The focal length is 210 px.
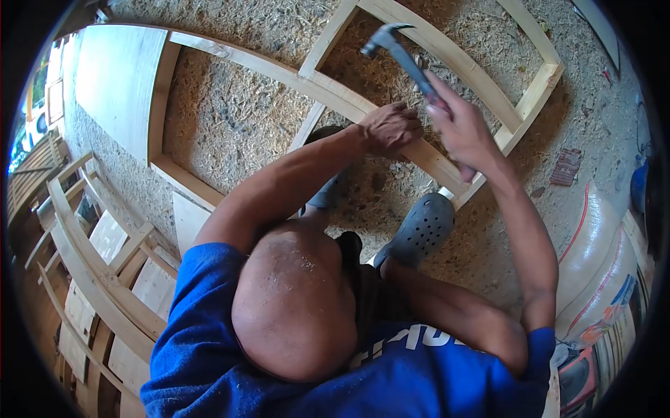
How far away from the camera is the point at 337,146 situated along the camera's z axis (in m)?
0.324

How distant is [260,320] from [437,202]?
42.8 cm

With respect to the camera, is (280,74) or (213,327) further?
(280,74)

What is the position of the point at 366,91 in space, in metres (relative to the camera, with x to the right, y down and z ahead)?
(0.069, -0.253, 0.424)

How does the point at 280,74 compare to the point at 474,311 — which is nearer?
the point at 474,311

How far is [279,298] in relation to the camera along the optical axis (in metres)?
0.138

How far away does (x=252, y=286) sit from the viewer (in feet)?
0.476

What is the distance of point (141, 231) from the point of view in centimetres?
80.0

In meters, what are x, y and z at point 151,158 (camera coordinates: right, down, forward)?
(-0.676, -0.175, 0.556)

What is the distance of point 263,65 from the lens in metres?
0.356

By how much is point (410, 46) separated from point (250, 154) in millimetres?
490

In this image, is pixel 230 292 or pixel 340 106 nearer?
pixel 230 292

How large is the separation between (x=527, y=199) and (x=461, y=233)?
431 mm

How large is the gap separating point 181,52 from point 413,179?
0.789 metres

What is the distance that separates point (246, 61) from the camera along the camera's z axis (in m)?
0.354

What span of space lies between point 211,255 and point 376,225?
1.688 feet

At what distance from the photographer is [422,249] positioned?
1.557 ft

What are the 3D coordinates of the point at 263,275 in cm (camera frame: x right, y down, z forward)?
(-5.4, 5.3, 14.9)

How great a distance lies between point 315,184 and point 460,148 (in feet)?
0.706

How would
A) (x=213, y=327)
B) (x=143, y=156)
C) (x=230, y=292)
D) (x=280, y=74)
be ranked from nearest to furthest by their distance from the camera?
(x=213, y=327), (x=230, y=292), (x=280, y=74), (x=143, y=156)

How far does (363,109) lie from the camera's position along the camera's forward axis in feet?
1.266

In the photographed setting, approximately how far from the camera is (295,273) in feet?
0.512

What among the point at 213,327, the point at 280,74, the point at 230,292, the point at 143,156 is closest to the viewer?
the point at 213,327
